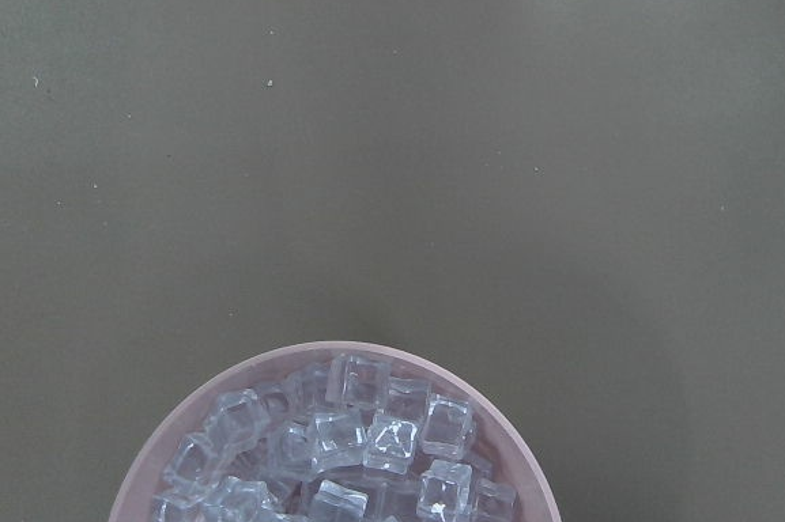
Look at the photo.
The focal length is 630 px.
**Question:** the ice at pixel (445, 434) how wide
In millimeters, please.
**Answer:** about 23 mm

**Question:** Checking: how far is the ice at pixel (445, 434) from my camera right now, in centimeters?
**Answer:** about 30.1 cm

